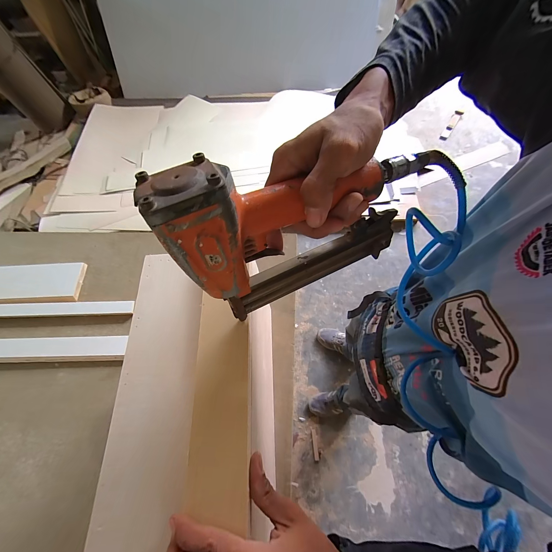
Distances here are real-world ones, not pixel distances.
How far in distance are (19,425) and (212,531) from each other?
2.219 feet

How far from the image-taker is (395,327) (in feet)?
1.40

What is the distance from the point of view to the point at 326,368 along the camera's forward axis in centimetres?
128.5

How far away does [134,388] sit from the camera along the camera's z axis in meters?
0.29

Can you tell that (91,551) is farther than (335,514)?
No

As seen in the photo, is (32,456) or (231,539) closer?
(231,539)

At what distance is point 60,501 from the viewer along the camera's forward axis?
0.51m

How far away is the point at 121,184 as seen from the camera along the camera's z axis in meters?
1.91

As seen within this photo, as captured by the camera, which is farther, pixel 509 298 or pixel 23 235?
pixel 23 235

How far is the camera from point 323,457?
113.3 centimetres

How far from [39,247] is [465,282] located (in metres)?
1.09

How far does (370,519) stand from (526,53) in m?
1.48

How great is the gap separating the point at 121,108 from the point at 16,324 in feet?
7.46

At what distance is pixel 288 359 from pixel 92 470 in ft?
1.62

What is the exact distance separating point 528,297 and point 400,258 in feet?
4.67

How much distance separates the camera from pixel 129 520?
237 mm

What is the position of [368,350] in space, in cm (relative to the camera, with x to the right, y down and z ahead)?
(19.9, 16.0, 51.4)

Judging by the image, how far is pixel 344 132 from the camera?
177 millimetres

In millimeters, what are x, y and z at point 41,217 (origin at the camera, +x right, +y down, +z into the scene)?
(-1709, -430, 1746)

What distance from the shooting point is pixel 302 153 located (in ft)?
0.62

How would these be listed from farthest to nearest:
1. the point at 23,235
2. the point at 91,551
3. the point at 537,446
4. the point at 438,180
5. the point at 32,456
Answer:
the point at 438,180 → the point at 23,235 → the point at 32,456 → the point at 91,551 → the point at 537,446

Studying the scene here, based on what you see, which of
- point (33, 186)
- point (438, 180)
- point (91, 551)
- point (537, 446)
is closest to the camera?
point (537, 446)

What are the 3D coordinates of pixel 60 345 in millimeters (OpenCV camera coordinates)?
(-569, 183, 633)
